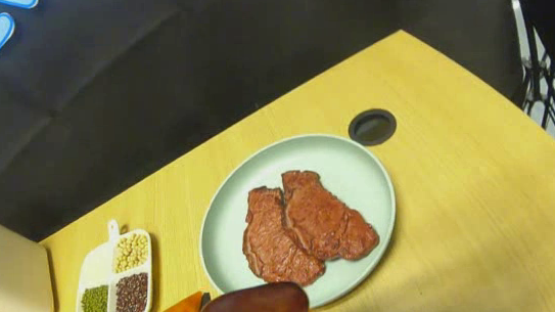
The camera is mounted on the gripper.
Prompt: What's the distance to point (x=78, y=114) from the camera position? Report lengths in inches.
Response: 19.1in.

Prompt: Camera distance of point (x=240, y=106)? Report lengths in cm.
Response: 55.9cm.

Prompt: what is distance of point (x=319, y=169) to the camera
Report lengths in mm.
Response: 337mm.

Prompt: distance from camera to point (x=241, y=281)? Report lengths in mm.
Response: 293mm.

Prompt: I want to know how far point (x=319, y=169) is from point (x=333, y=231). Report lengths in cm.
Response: 8.7cm.

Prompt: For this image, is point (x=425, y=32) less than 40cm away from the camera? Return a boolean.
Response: False

